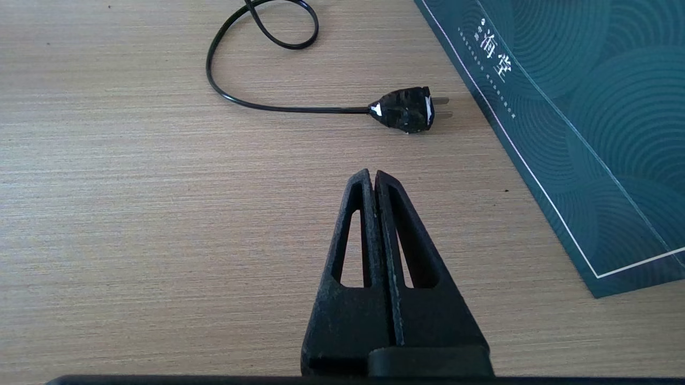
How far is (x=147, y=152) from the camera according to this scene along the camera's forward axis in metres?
0.25

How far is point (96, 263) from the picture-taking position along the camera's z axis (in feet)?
0.71

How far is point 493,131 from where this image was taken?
0.919 feet

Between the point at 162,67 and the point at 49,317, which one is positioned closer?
the point at 49,317

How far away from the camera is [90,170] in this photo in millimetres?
242

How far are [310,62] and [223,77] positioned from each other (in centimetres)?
7.3

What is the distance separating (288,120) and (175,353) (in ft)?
0.57

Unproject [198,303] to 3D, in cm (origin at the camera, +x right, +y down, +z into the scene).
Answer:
(-8.7, 6.7, 20.9)

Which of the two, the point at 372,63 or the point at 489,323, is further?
the point at 372,63

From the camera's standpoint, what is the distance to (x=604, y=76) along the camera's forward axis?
0.610ft

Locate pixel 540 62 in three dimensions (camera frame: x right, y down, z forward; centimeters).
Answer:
(12.9, -8.5, 22.2)

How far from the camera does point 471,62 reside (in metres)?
0.28

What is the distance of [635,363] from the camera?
211mm

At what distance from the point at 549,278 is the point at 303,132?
7.97 inches

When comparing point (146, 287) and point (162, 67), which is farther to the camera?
point (162, 67)

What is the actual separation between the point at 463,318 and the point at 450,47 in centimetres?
28.4

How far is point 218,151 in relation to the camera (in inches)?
9.99
